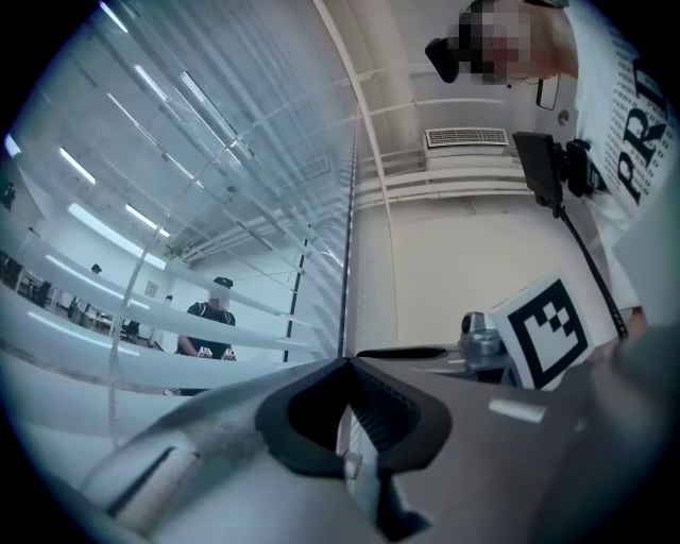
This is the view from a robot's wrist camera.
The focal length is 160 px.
The spot at pixel (458, 254) — depth? (Unit: m) 1.56 m
How much distance separates the camera from the spot at pixel (489, 274)? (Unit: m) 1.36 m
depth from camera for the spot at pixel (435, 287)
(Unit: m) 1.49 m
What is the depth value of the spot at pixel (473, 251)? (Unit: m) 1.52 m
The spot at pixel (464, 276) — depth? (Unit: m) 1.44 m
Camera distance of the spot at pixel (483, 220)? (Unit: m) 1.62 m
What's the camera depth reading for the spot at pixel (430, 215)? (Unit: m) 1.89 m
